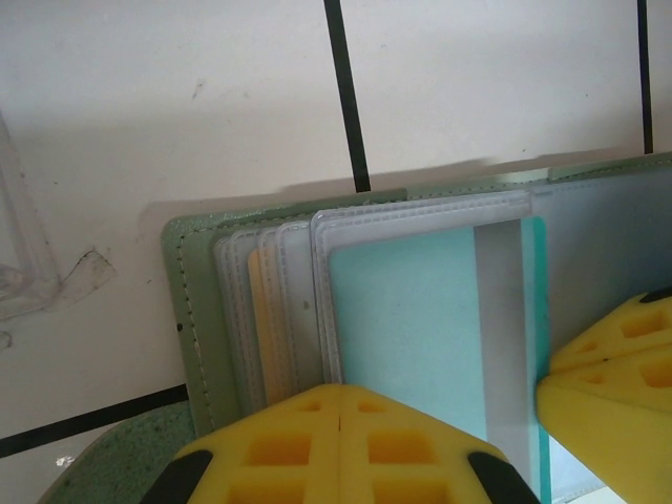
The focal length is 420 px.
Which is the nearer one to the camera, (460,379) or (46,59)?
(46,59)

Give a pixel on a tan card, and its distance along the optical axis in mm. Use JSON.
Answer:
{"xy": [267, 338], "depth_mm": 89}

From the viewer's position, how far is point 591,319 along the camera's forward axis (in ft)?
0.392

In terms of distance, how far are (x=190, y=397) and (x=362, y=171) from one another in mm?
65

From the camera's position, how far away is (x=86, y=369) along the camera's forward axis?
0.283ft

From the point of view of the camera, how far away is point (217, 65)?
0.290 feet

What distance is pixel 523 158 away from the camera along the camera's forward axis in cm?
11.6

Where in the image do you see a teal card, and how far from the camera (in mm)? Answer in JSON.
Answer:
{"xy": [410, 326], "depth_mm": 97}

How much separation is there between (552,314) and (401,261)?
52 millimetres

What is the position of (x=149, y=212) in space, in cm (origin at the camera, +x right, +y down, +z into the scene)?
(-3.9, -0.9, 8.7)

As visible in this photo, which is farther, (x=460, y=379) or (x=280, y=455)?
(x=460, y=379)

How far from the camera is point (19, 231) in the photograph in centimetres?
7.9

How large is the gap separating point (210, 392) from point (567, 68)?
12.8 cm

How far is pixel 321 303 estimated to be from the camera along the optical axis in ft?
0.296

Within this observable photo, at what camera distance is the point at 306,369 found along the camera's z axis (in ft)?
0.301

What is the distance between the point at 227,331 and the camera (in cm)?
8.9

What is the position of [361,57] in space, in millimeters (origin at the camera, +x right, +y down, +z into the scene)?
(7, -47, 98)

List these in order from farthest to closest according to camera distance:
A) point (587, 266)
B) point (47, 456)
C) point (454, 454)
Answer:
point (587, 266), point (47, 456), point (454, 454)

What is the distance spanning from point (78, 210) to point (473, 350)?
0.094m
